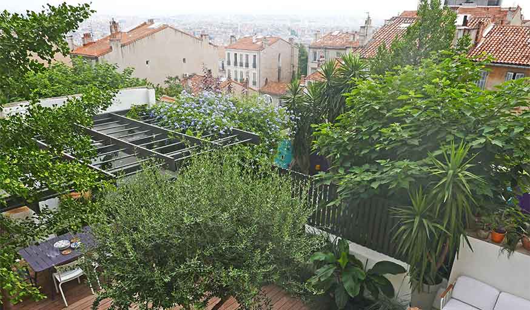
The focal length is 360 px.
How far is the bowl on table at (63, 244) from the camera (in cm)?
515.2
